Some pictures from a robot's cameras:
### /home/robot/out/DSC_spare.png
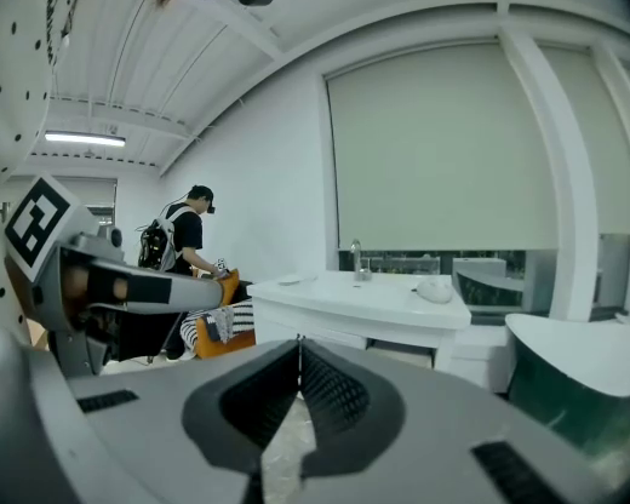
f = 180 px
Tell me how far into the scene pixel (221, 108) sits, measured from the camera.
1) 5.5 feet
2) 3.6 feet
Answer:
1)
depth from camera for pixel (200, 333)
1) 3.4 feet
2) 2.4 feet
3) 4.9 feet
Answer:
1)
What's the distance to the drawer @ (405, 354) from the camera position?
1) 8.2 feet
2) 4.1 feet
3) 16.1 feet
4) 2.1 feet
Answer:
4)
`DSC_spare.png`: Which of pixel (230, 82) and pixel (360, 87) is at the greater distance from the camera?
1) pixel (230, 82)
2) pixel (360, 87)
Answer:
1)
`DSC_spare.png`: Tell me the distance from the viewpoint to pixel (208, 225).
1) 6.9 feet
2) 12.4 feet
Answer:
1)
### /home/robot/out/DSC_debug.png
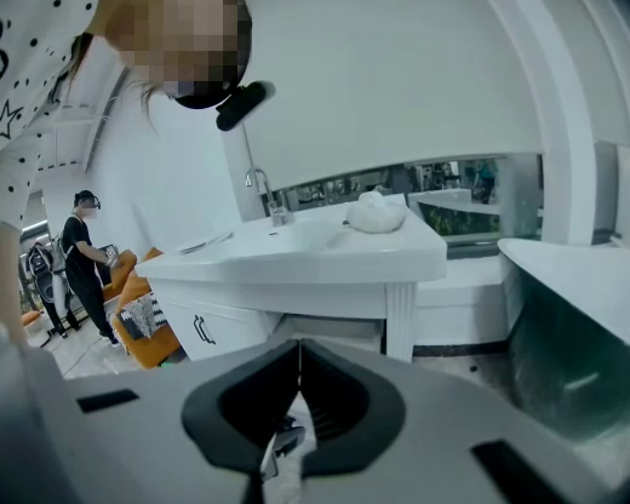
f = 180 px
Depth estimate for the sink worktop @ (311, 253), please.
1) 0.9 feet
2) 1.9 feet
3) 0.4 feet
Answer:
1)
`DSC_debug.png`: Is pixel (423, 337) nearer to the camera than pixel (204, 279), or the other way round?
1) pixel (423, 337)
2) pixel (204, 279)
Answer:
2)
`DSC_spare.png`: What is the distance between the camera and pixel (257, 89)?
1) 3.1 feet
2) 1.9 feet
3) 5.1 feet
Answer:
3)
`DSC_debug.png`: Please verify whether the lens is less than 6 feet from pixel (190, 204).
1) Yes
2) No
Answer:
1)
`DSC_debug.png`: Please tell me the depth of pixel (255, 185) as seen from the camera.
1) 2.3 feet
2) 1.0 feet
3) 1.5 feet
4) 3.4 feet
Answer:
4)
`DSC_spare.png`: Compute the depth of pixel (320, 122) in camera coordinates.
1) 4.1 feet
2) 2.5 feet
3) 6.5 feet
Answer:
1)
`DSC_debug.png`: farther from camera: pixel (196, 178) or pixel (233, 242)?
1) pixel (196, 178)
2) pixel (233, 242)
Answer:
1)
